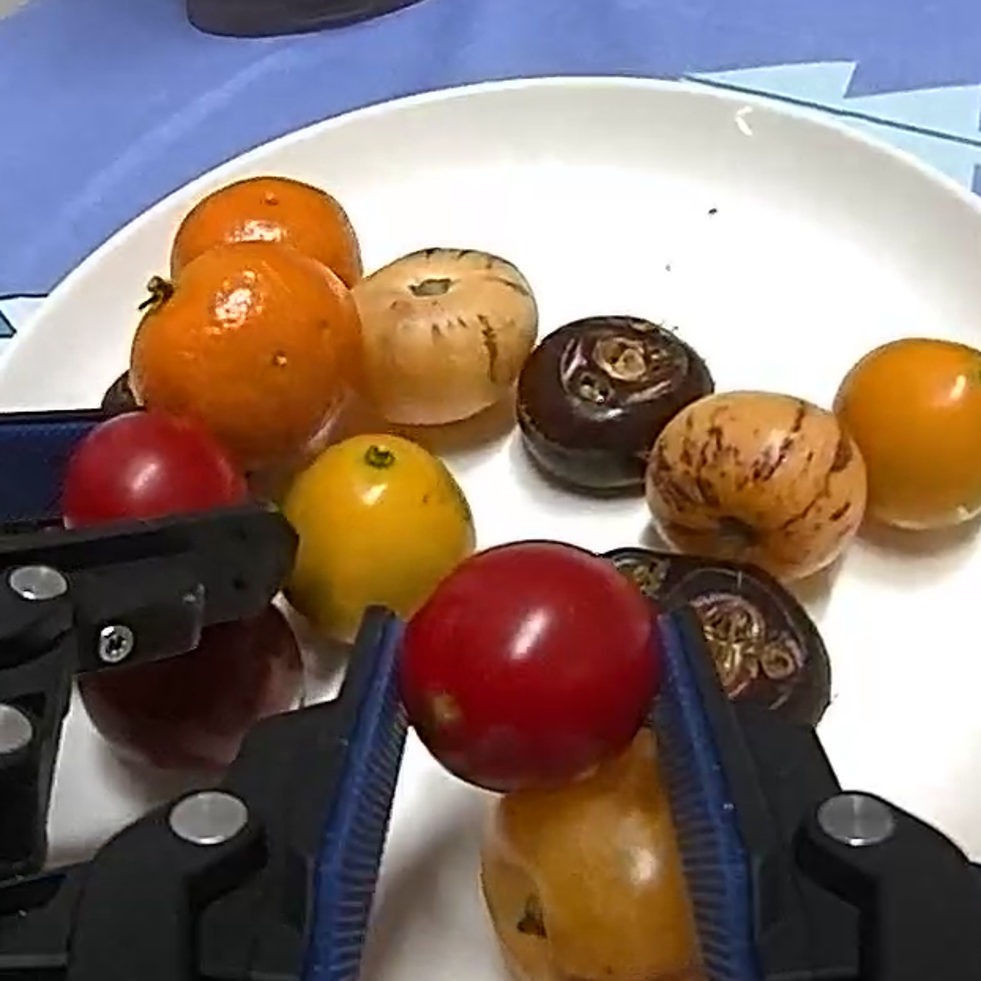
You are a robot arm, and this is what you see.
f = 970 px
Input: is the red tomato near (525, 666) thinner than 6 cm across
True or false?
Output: True
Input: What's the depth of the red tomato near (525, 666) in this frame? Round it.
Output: 10 cm
